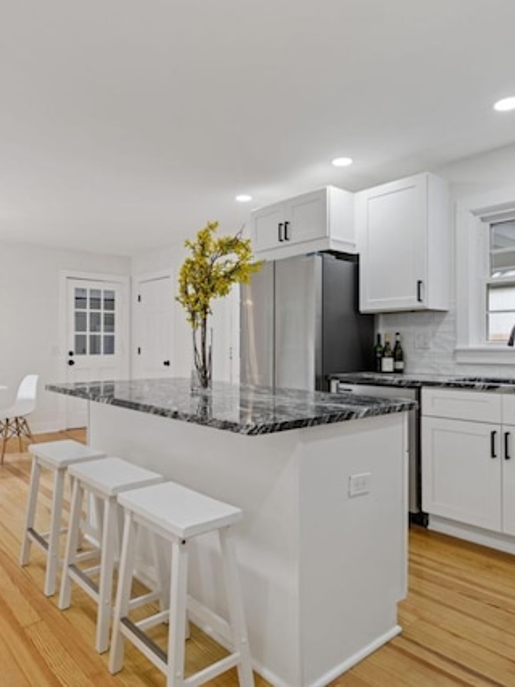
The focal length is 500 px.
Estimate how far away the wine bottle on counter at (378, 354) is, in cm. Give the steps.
Opposite edges: (378, 333), (377, 371)
Actual span ~ 30.2 cm
Apparent span = sqrt((378 - 377)**2 + (371 - 333)**2) = 38 px
Distance from the camera = focal length * actual span / apparent span = 500 * 30.2 / 38 = 397.4 cm
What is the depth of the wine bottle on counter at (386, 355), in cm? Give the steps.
Opposite edges: (387, 332), (386, 372)
Actual span ~ 30.2 cm
Apparent span = sqrt((387 - 386)**2 + (372 - 332)**2) = 40 px
Distance from the camera = focal length * actual span / apparent span = 500 * 30.2 / 40 = 377.5 cm
